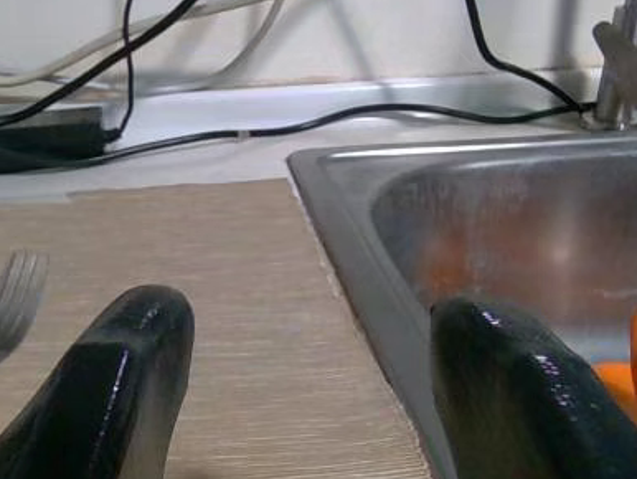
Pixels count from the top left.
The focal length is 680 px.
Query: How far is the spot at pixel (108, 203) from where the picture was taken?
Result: I'd estimate 16.0 inches.
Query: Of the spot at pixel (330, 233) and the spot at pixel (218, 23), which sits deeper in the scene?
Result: The spot at pixel (218, 23) is deeper.
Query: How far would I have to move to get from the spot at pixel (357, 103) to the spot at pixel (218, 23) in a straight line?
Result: It's about 5.1 inches.
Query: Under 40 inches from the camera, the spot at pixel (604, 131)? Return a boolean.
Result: true
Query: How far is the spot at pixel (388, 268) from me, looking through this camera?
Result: Maybe 13.2 inches.
